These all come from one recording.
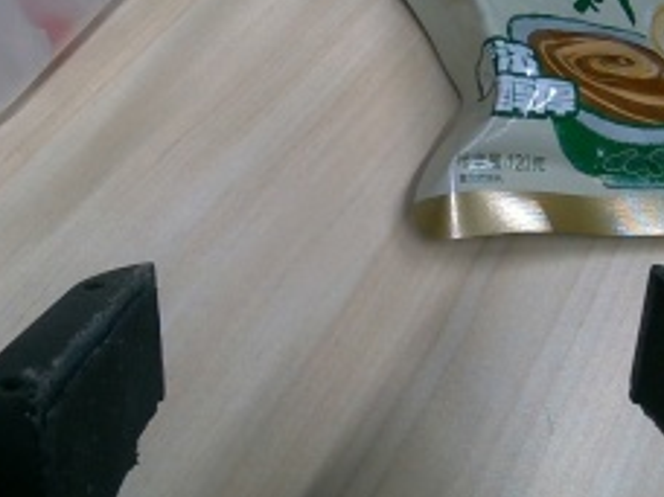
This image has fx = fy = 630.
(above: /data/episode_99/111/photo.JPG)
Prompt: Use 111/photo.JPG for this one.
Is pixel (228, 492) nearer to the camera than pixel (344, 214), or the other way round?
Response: pixel (228, 492)

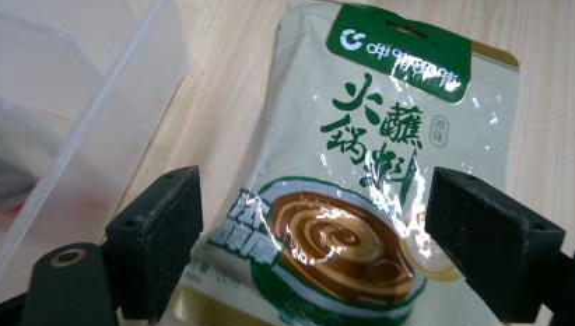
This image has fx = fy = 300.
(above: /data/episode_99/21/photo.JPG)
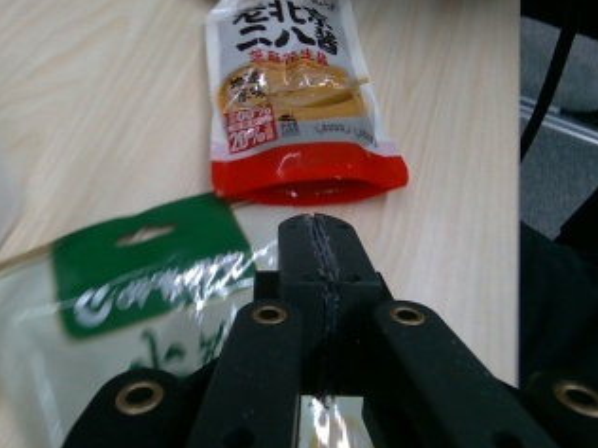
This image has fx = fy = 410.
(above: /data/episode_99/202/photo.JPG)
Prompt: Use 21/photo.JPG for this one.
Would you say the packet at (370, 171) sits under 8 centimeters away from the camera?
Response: no

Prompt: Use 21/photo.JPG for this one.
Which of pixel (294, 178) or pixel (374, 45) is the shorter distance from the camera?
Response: pixel (294, 178)

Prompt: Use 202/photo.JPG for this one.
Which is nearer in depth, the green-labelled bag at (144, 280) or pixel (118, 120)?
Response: the green-labelled bag at (144, 280)

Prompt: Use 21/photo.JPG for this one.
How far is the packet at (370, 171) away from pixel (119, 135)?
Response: ~9.9 centimeters

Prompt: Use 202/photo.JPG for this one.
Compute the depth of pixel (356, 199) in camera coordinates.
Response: ~19.3 centimeters

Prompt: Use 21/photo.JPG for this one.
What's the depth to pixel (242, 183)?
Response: ~12.1 centimeters

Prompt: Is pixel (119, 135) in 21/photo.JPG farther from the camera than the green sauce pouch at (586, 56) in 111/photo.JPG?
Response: no

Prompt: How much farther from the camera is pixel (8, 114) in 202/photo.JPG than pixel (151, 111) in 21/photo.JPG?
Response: 6.2 centimeters

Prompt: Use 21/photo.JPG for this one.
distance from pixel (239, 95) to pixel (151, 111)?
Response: ~4.4 centimeters

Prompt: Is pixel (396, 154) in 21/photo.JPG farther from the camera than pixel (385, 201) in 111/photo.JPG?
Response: no

